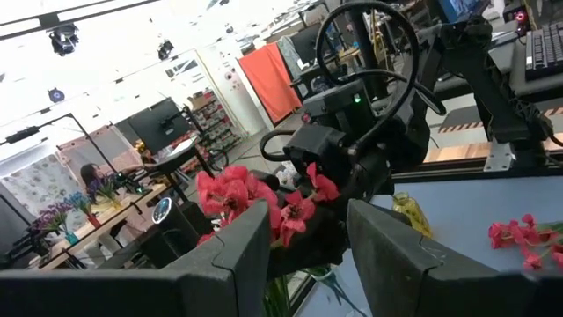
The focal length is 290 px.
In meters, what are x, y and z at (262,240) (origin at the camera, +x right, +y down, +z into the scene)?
(-0.006, 0.024, 0.086)

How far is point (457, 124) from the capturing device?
8.629 ft

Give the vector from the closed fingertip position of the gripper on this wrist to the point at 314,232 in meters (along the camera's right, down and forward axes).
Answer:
(0.016, 0.041, 0.133)

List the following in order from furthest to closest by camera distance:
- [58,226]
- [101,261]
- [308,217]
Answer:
[101,261] > [58,226] > [308,217]

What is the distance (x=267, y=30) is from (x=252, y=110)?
5.057 ft

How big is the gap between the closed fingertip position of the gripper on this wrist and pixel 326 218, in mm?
142

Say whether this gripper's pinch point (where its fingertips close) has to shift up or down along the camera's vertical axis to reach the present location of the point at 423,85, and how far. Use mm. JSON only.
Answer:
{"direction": "up", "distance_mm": 122}

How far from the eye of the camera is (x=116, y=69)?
169.99 inches

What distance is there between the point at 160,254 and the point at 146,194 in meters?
0.601

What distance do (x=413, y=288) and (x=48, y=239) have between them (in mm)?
3215

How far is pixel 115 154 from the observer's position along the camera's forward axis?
3.786 metres

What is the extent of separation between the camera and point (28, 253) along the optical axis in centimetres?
240.9

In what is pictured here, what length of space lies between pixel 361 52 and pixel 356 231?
1.126m

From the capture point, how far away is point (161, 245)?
96.42 inches

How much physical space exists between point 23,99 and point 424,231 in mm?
4330

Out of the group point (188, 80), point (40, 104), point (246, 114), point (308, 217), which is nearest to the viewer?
point (308, 217)

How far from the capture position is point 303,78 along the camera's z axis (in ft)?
13.499

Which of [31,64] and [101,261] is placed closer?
[101,261]

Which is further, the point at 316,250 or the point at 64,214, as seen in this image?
the point at 64,214

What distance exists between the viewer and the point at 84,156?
10.034ft

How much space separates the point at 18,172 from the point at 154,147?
1.219 m

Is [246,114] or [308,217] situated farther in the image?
[246,114]

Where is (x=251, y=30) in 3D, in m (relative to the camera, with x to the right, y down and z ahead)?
(-0.615, -2.444, 5.310)

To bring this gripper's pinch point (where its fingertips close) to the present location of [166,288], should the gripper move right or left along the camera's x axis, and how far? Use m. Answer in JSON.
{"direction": "left", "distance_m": 0.025}

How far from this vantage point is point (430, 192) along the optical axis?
730 millimetres

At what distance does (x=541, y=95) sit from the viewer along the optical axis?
0.800m

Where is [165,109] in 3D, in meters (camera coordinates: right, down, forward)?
(-1.339, -0.583, 3.217)
